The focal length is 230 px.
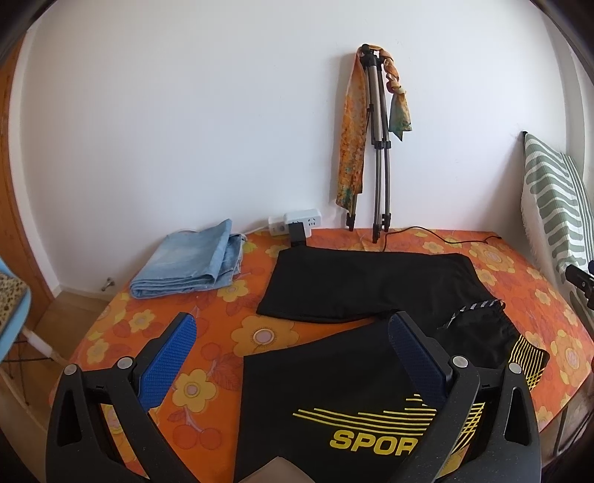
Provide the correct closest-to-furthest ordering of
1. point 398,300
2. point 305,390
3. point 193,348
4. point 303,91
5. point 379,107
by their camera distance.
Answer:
point 305,390, point 193,348, point 398,300, point 379,107, point 303,91

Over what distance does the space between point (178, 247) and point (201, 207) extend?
0.515 ft

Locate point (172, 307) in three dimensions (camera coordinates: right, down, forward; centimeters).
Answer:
(-24.0, 12.1, 40.3)

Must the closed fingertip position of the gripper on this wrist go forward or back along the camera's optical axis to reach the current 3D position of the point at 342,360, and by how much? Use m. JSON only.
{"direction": "forward", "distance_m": 0.147}

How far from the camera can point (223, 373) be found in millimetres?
274

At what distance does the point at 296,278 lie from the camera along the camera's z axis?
0.446 m

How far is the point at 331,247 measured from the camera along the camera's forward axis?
0.564 m

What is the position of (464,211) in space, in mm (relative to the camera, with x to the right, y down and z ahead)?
(581, -118, 604)

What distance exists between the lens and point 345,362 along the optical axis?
0.902 ft

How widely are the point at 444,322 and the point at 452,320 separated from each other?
1.7 cm

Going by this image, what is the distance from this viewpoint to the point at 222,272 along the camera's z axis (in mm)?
473

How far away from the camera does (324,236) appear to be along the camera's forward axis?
0.621m

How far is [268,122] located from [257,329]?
0.487 m

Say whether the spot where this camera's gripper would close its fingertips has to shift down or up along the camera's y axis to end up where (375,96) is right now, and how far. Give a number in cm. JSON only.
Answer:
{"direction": "up", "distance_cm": 38.5}

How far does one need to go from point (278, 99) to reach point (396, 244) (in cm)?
48.8

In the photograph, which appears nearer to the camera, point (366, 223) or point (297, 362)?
point (297, 362)

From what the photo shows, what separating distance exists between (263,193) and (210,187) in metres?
0.159

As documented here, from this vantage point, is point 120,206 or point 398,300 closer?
point 398,300

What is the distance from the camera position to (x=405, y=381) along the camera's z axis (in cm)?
23.6

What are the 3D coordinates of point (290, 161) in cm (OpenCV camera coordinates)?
(-0.5, -22.6, 57.8)

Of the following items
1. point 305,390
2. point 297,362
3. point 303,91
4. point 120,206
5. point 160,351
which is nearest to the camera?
point 160,351

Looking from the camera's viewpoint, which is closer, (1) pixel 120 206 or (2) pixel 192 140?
(2) pixel 192 140

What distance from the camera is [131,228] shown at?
2.281ft

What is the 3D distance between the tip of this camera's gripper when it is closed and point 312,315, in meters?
0.242

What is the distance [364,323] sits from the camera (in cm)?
34.0

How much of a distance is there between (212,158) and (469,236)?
32.89 inches

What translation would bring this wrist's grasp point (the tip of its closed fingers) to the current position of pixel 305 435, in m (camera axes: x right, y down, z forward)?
(0.015, 0.176, 0.060)
